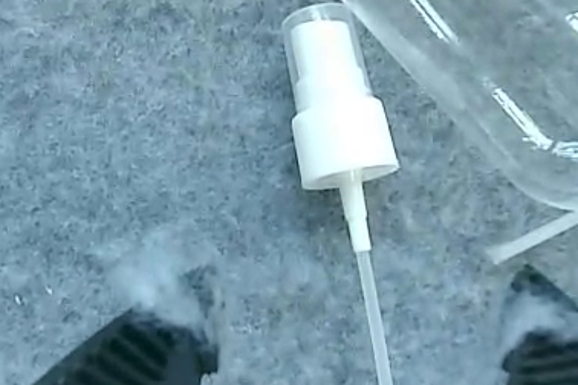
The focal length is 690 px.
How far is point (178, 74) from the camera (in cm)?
18.4
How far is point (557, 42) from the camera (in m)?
0.17
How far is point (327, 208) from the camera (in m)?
0.17
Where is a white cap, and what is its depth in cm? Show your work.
Position in the image: (344, 147)
Opposite edges: (306, 7), (369, 246)
Size in pixels = √((369 - 306)² + (246 - 7)²) = 247 px
Physical size ≈ 6.1 cm
Depth = focal length · physical size / size in pixels = 690 · 6.1 / 247 = 17.0 cm
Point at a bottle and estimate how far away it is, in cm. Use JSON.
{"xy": [549, 71], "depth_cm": 17.1}
